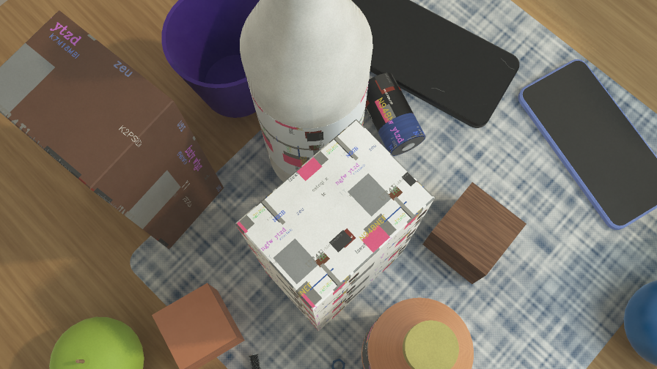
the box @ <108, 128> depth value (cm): 36.5
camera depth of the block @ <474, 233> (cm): 48.3
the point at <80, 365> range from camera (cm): 44.9
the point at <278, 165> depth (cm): 50.4
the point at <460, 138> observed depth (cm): 55.6
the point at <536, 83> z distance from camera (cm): 56.1
